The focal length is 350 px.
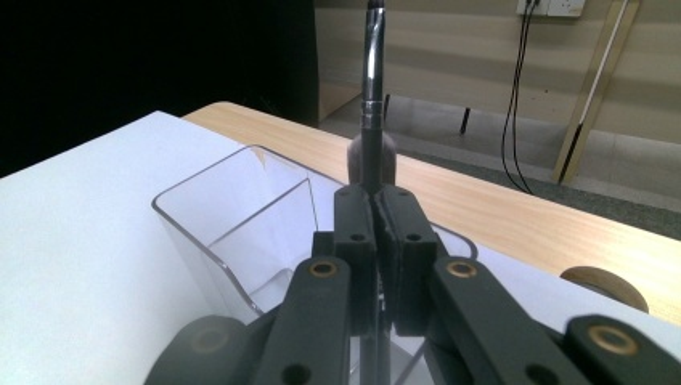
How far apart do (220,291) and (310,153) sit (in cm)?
27.7

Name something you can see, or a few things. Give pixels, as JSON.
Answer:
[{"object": "slim dark metal brush", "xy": [373, 89]}]

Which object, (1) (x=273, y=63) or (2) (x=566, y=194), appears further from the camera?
(2) (x=566, y=194)

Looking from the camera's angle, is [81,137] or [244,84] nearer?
[81,137]

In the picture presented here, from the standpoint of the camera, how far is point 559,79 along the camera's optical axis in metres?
1.10

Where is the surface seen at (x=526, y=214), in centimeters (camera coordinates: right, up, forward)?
(16.0, -2.0, 29.9)

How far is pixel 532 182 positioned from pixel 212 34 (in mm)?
1231

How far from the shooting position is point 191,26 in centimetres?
83.1

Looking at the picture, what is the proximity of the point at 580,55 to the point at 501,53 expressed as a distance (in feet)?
0.73

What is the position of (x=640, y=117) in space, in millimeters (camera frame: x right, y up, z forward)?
(909, 223, 1048)

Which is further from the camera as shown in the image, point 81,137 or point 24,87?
point 81,137

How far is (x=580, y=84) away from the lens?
1082mm

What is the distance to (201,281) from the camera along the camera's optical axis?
173 mm

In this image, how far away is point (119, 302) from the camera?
237mm

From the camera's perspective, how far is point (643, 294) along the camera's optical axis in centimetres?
22.9

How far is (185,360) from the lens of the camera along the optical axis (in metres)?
0.05

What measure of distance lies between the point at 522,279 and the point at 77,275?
31.5 centimetres

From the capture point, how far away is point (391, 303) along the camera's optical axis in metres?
0.08
